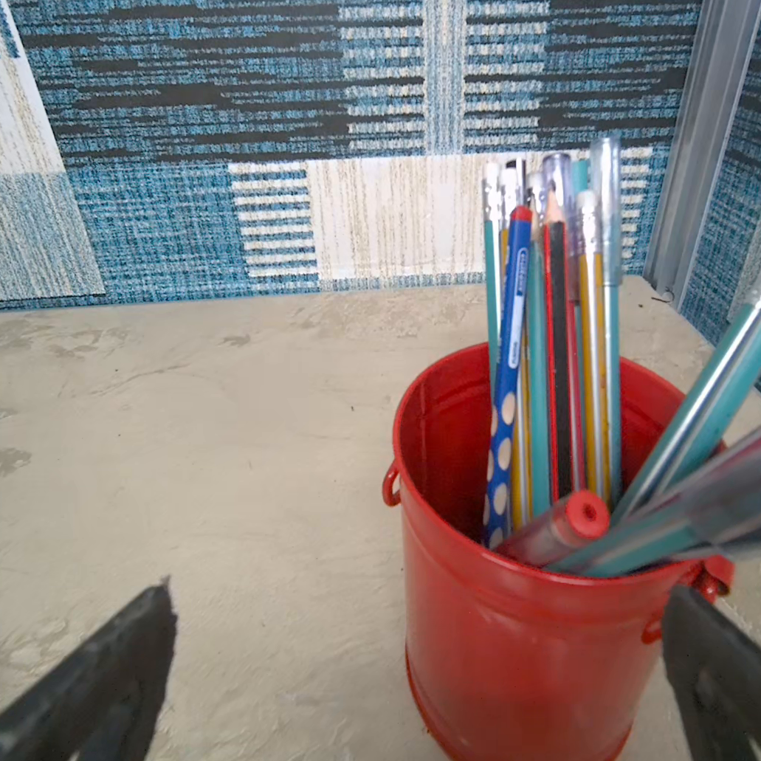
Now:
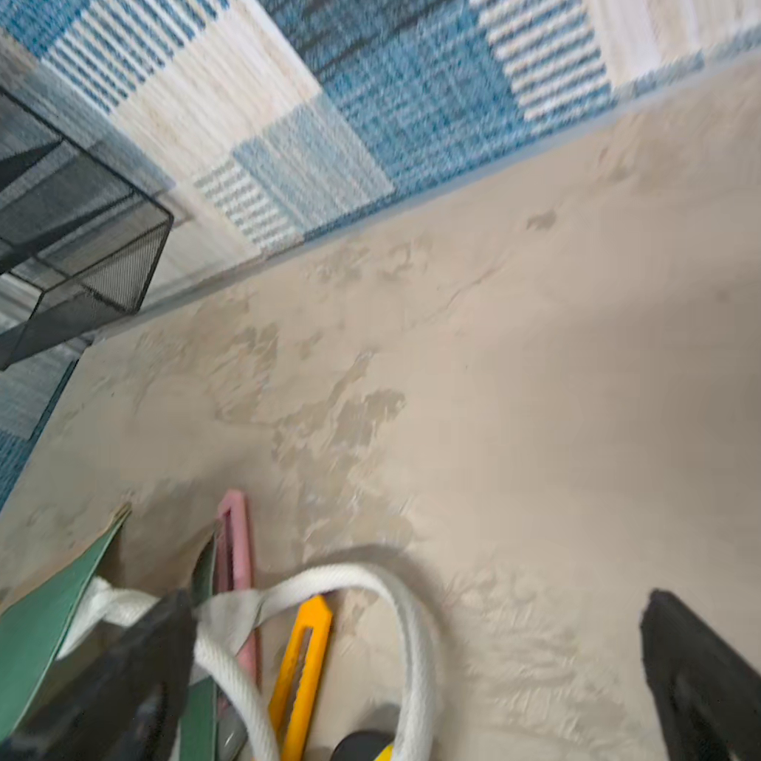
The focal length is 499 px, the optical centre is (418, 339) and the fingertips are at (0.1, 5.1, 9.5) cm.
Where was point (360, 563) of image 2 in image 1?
out of view
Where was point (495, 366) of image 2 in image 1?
[152, 438]
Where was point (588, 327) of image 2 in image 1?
[248, 415]
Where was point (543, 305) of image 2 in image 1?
[217, 395]
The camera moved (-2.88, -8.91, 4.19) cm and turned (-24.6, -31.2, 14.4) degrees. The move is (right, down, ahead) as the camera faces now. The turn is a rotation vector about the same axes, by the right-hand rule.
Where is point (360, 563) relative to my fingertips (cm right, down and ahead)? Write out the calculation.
Same point in image 1: out of view, so can't triangulate
Estimated depth ~ 29.4 cm
Right of the camera ~ -3.4 cm
Down from the camera ~ 12.3 cm
Offset = (right, down, depth) - fingertips = (-3.4, 12.3, 29.4) - (0.1, 5.1, 9.5) = (-3.5, 7.2, 19.9) cm
Is that point where the fingertips would close? no
